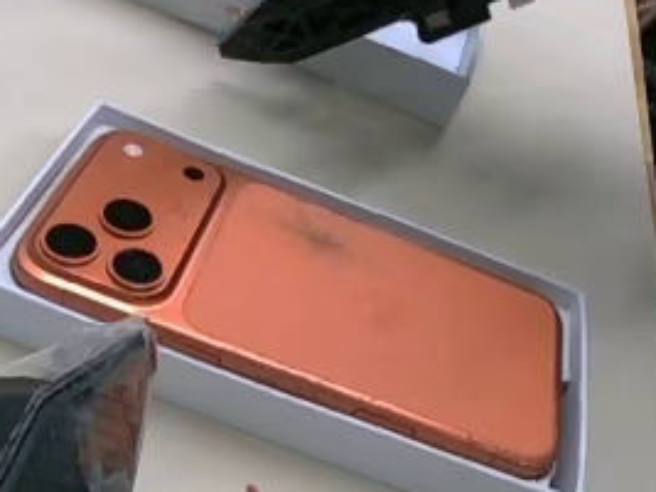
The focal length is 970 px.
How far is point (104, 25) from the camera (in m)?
0.346
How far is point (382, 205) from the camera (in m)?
0.332
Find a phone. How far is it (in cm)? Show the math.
Position in the image: (256, 281)
Opposite edges: (51, 199), (558, 400)
Span in the image = √((558 − 51)² + (400 − 199)²) = 545 px
Real span ≈ 15.4 cm
Depth = focal length × real span / span in the image = 970 × 15.4 / 545 = 27.4 cm
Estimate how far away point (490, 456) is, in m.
0.256
